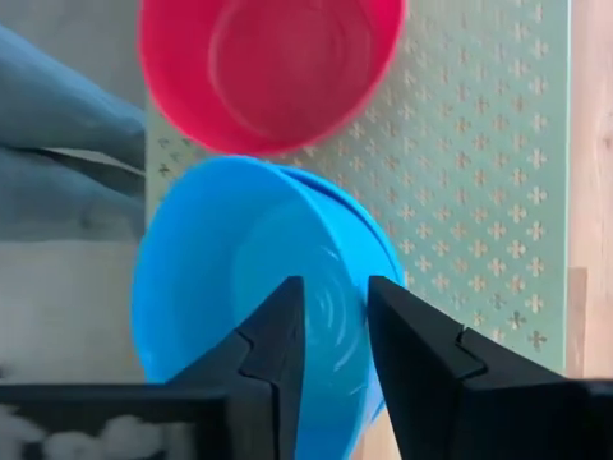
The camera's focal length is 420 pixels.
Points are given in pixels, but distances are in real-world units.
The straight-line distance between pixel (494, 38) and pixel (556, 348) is 139 mm.
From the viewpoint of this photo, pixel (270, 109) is 215 mm away.
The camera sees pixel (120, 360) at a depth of 1402 mm.
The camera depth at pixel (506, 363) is 64 mm.
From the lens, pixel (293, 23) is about 209 mm away.
